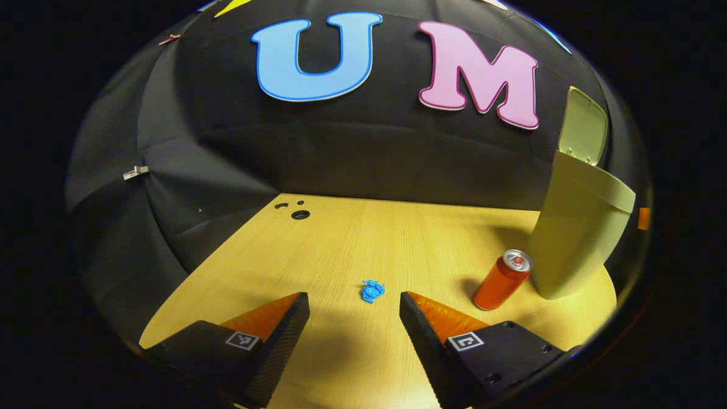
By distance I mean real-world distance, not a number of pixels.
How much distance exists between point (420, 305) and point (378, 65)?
49.8 centimetres

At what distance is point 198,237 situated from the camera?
0.514m

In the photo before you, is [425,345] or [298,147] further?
[298,147]

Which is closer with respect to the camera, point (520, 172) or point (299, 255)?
point (299, 255)

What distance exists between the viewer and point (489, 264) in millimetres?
354

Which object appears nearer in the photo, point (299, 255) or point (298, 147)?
point (299, 255)

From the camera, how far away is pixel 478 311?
246 millimetres

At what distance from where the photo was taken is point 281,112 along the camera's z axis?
43.1 cm

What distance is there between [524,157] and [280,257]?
0.706 m

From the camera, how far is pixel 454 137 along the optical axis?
1.436 feet

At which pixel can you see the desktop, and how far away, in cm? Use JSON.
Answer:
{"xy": [356, 240], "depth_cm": 44.9}

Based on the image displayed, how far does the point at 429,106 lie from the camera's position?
0.399 metres

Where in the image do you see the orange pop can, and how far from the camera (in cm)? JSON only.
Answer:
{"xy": [502, 280], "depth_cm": 21.1}

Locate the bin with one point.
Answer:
(580,234)

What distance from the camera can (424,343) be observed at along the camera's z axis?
7.8cm

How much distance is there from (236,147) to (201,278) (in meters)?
0.437

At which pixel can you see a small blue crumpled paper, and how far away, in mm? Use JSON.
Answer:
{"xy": [372, 291], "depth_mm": 284}

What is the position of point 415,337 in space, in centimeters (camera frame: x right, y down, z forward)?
(3.4, 9.6, 9.5)

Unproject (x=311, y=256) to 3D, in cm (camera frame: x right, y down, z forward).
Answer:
(-10.8, 12.2, 39.1)

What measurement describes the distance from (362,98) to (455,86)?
0.755ft

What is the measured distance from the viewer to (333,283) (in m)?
0.326
